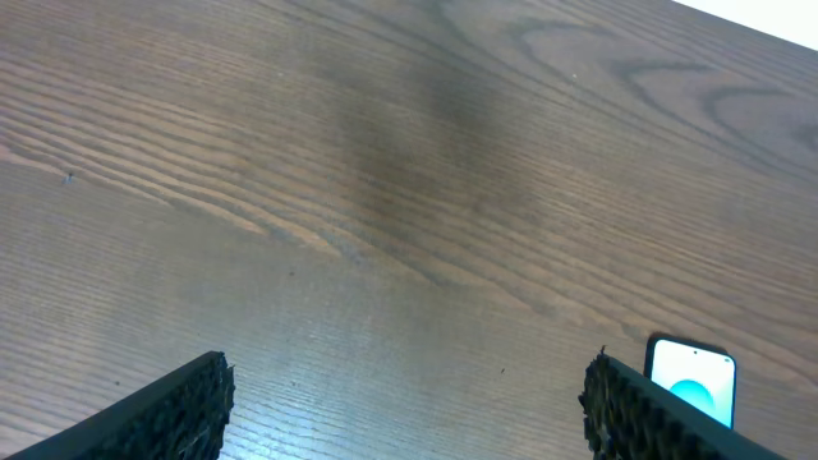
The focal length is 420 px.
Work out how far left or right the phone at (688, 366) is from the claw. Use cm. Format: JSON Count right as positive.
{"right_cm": 22.9}
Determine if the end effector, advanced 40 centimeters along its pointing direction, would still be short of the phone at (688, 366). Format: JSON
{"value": false}
